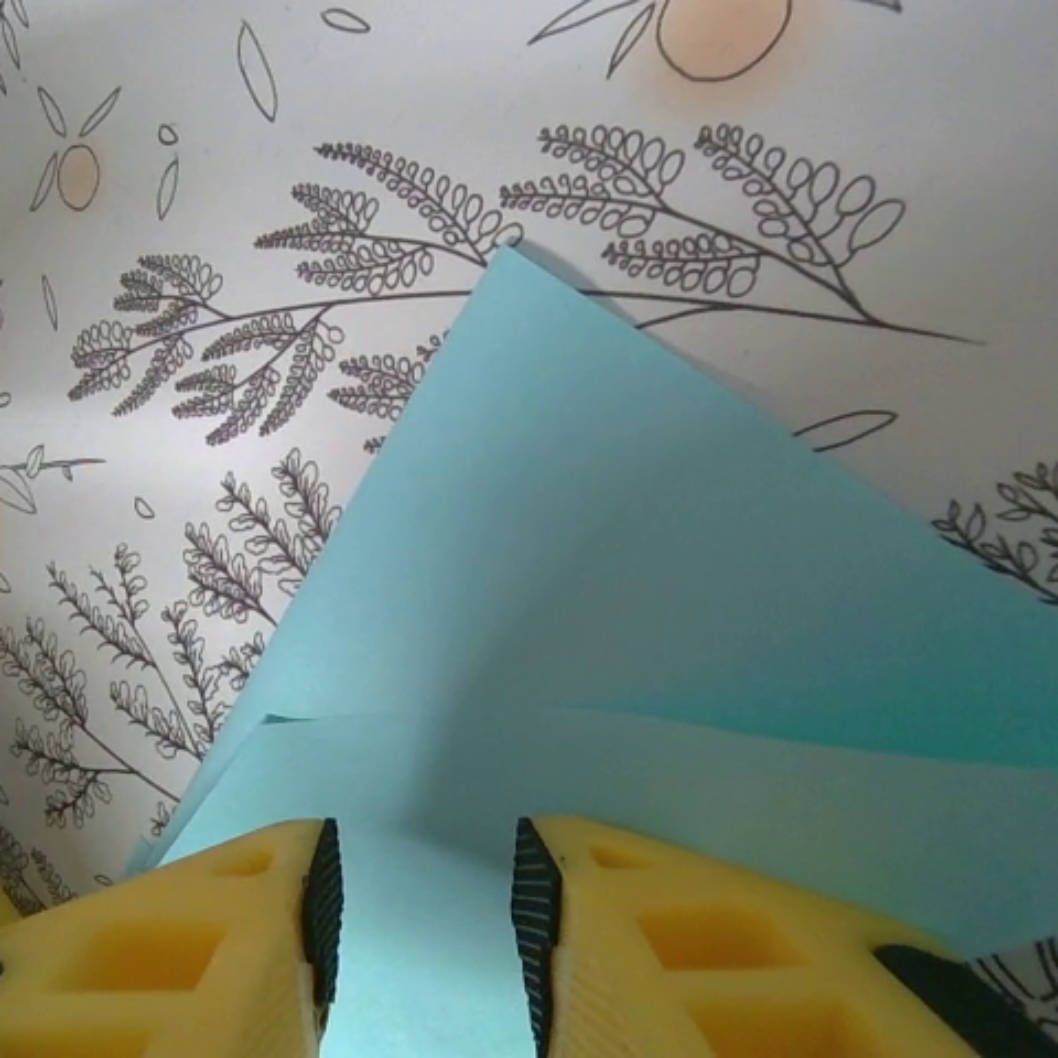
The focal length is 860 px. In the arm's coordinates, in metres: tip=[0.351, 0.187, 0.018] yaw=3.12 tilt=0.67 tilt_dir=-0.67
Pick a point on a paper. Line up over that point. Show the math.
Paper: pixel (962, 849)
Going straight down, the gripper lands at: (461, 836)
Offset right in the picture: about 0.049 m
Offset up in the picture: about 0.009 m
Picture right, in the arm's axes = (cos(yaw), sin(yaw)) = (cos(3.12), sin(3.12)) = (-1.000, 0.022)
Picture up, in the arm's axes = (-sin(yaw), cos(yaw)) = (-0.022, -1.000)
Move = offset right * picture right + offset up * picture up = 0.049 * (-1.000, 0.022) + 0.009 * (-0.022, -1.000) = (-0.049, -0.008) m
Goal = tip + move = (0.351, 0.187) + (-0.049, -0.008) = (0.302, 0.179) m
Length of the move = sqrt((-0.049)^2 + (-0.008)^2) = 0.050 m
Lined up already (within 0.02 m)? 0.050 >= 0.02, so no
